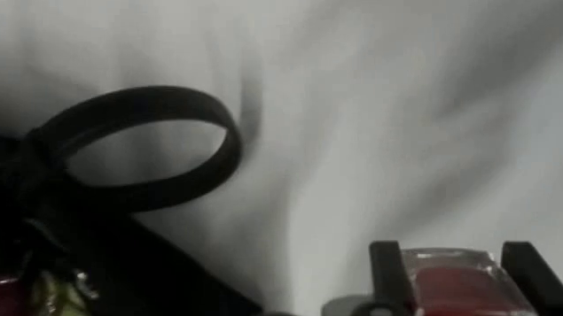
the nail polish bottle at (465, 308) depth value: 13.8 centimeters
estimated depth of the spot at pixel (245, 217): 32.2 centimeters
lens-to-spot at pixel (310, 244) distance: 32.2 centimeters
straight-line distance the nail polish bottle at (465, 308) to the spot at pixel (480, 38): 16.7 centimeters
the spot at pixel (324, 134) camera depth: 30.1 centimeters
